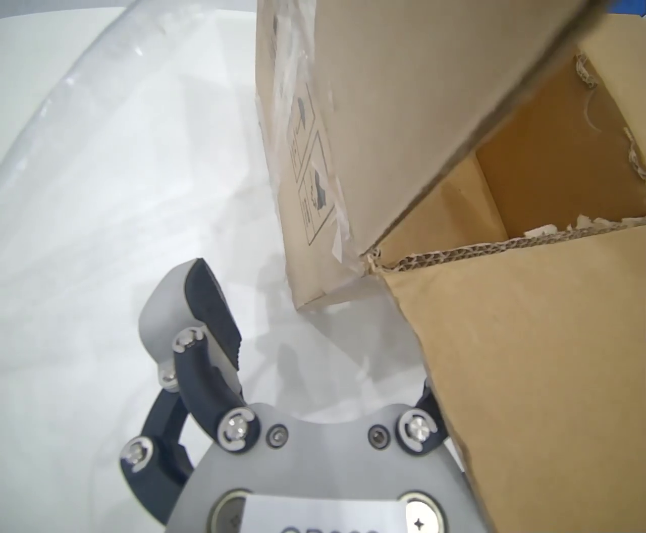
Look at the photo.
Can you see whether the spot at (84, 102) or the spot at (516, 236) is farther from the camera?
the spot at (516, 236)
Say the depth of the spot at (117, 57). I need it in centimetres.
23.3 centimeters
Checking: how far is the spot at (318, 341) from my camera right now in centimetres?
22.3 centimeters
How far does the camera sit from the spot at (348, 211) in centimetres?
8.0 centimeters
What's the camera depth reading for the spot at (201, 75) in centimetres?
25.4 centimeters
From where this photo was taken, how far away is the spot at (132, 412) in centimetres?
17.3 centimeters
